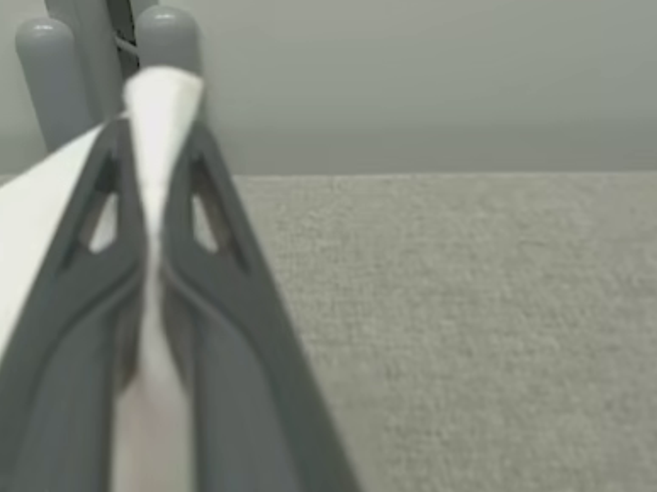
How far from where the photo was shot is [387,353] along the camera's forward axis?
0.22 meters

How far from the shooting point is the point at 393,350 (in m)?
0.22

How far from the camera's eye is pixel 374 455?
19.5cm

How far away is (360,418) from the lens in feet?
0.66

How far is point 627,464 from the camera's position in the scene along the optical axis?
0.20m
